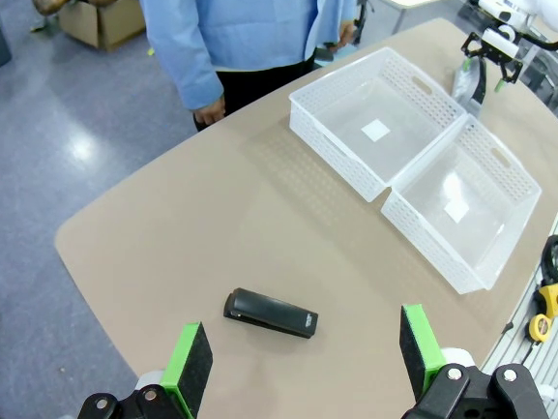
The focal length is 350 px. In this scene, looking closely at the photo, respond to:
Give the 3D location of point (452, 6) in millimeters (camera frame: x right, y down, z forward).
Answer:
(1325, -1575, 2154)

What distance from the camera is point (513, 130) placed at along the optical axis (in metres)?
0.727

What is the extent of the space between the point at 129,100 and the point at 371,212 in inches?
65.36

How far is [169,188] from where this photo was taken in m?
0.520

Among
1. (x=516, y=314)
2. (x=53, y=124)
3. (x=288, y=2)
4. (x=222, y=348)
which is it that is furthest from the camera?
(x=53, y=124)

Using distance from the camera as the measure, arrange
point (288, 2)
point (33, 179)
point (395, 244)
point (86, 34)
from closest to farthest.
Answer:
point (395, 244) → point (288, 2) → point (33, 179) → point (86, 34)

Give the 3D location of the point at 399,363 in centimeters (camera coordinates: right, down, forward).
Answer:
(17.3, 21.7, 44.6)

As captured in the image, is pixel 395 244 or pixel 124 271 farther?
pixel 395 244

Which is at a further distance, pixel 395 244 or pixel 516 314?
pixel 516 314

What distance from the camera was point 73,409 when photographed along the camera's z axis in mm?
1021

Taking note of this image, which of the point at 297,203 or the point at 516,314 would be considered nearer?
the point at 297,203

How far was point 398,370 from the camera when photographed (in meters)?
0.441

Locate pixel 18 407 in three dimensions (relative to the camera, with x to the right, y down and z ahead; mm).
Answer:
(-1053, 786, 964)

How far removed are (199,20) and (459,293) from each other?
665 millimetres

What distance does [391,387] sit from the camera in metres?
0.429

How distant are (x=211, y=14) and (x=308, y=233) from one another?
43.7 centimetres

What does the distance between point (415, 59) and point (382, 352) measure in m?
0.688

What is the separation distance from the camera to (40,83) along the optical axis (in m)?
1.762

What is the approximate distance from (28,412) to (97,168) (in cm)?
115.6

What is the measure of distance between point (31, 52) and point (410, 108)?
100.82 inches

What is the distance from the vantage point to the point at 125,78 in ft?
5.978

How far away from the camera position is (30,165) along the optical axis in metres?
1.492

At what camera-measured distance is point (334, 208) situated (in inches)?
21.46
